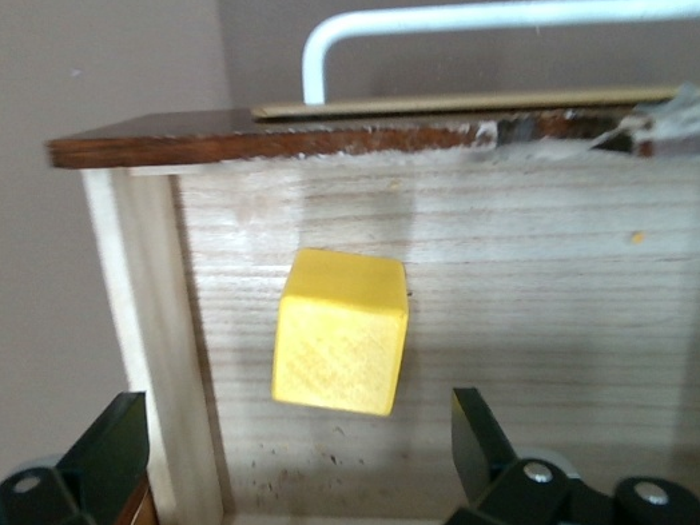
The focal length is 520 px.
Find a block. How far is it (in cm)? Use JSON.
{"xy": [339, 333], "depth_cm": 20.8}
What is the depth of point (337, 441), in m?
0.292
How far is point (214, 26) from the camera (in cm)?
32.5
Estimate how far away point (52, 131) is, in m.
0.353
